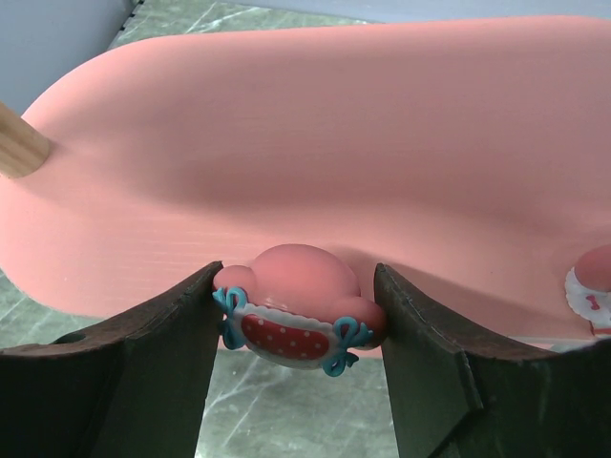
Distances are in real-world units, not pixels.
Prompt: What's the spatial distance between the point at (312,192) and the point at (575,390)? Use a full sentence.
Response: The distance of the point at (312,192) from the point at (575,390) is about 14.9 centimeters.

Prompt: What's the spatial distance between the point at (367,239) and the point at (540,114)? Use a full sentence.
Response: The distance of the point at (367,239) from the point at (540,114) is about 10.9 centimeters.

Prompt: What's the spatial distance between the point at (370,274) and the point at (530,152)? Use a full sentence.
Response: The distance of the point at (370,274) from the point at (530,152) is about 9.8 centimeters.

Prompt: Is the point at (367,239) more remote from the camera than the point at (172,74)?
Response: no

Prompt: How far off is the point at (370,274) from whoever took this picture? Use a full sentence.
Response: The camera's distance to the point at (370,274) comes out to 16.2 centimeters.

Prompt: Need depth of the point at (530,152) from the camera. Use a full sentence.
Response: Seen from the camera, the point at (530,152) lies at a depth of 17.7 centimeters.

